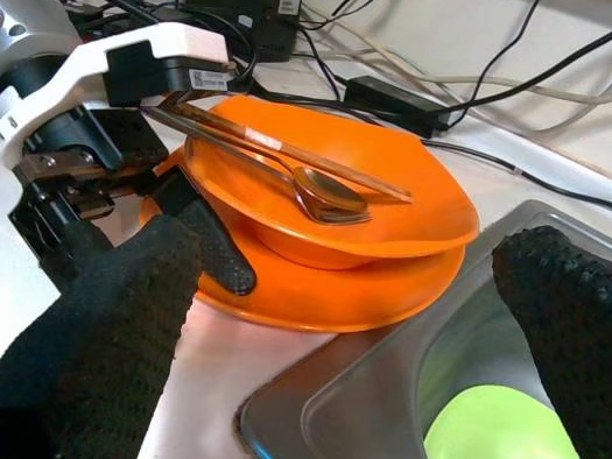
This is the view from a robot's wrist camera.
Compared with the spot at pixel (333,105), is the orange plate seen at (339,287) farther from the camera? no
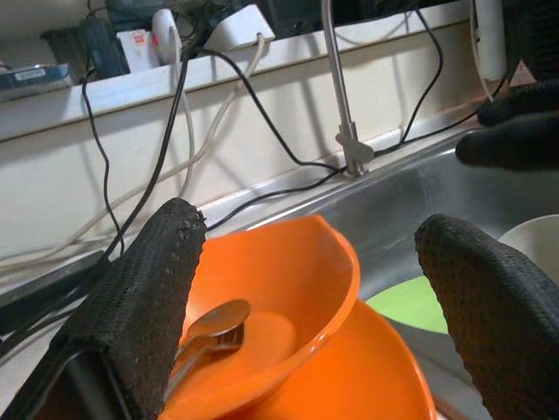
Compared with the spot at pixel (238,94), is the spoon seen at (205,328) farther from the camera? no
